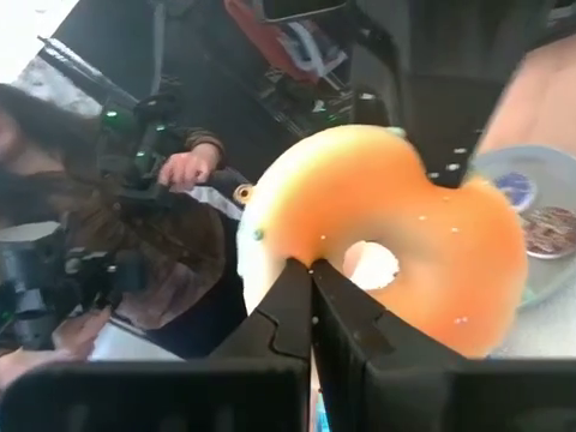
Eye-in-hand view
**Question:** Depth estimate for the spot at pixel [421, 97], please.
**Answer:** 120 mm

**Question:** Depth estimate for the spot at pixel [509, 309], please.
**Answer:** 120 mm

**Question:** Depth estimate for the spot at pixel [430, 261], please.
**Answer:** 120 mm

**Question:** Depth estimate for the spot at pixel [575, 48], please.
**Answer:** 481 mm

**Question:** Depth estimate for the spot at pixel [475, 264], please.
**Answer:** 118 mm

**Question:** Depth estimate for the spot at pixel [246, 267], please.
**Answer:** 110 mm

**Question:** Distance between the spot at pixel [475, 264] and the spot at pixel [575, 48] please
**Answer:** 508 mm

